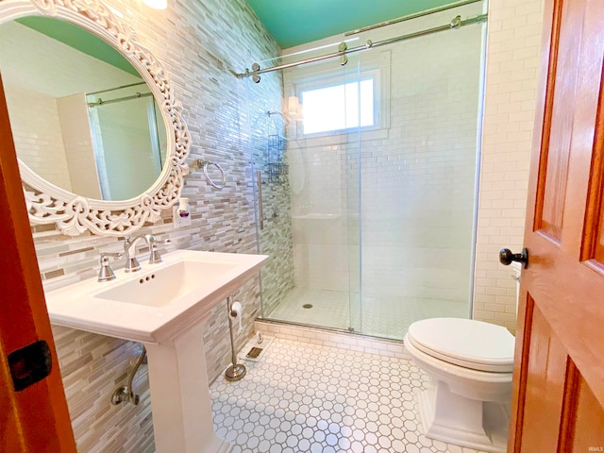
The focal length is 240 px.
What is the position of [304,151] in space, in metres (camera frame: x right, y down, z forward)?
(0.02, -0.77, 2.52)

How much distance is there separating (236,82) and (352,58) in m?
0.98

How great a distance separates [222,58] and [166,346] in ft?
5.56

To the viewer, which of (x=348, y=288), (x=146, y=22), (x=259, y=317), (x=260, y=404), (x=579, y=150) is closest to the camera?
(x=579, y=150)

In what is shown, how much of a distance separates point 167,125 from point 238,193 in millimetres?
669

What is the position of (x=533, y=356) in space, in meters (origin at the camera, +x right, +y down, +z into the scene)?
(0.61, 0.34, 0.64)

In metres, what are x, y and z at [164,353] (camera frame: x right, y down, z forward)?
(-0.47, 0.44, 0.84)

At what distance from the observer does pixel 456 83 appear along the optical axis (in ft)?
6.77

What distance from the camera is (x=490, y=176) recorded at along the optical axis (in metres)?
1.47

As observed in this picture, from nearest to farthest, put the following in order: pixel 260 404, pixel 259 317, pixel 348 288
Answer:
pixel 260 404 → pixel 259 317 → pixel 348 288

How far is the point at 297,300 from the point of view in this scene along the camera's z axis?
7.93 ft

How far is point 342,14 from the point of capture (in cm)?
194

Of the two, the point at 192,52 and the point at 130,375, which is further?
the point at 192,52

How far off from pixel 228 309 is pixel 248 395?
0.49 metres

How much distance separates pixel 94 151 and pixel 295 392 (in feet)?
4.94

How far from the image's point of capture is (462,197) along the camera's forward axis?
2.16 m

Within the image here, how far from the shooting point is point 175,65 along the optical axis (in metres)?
1.23

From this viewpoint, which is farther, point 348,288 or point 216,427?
point 348,288

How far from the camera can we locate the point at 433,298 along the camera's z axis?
2330mm

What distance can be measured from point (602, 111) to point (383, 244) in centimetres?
216

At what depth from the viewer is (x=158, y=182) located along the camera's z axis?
114cm

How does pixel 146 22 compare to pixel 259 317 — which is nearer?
pixel 146 22

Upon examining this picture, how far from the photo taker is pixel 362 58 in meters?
2.22
